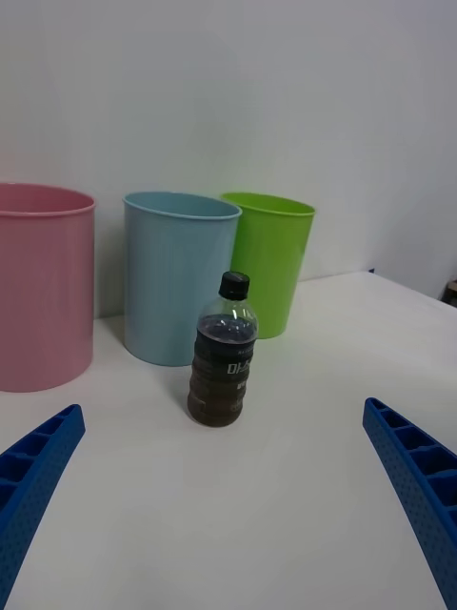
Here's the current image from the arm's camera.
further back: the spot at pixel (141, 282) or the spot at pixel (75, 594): the spot at pixel (141, 282)
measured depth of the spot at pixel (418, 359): 65 cm
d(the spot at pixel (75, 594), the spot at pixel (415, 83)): 106 cm
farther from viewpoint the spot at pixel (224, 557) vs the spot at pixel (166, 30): the spot at pixel (166, 30)
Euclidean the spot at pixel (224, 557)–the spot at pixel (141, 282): 33 cm
